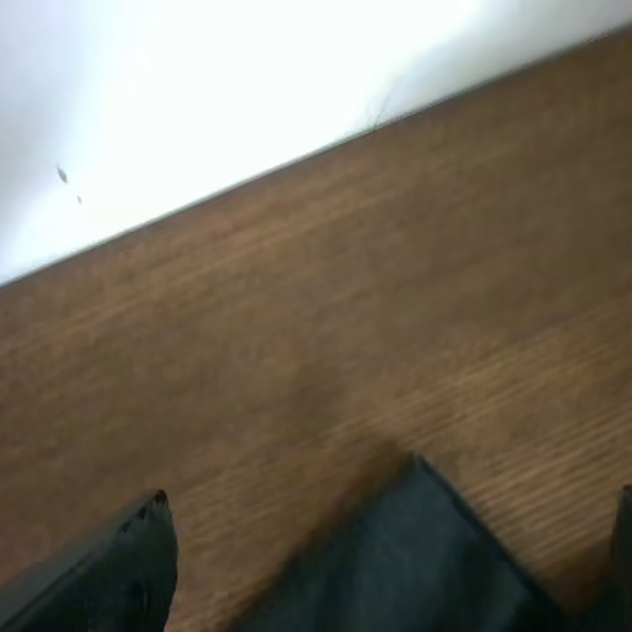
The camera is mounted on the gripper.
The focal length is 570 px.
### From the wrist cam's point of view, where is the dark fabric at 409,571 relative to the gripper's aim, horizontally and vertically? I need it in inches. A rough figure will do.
right by 0, down by 2

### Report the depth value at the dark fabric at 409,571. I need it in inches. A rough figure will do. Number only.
6

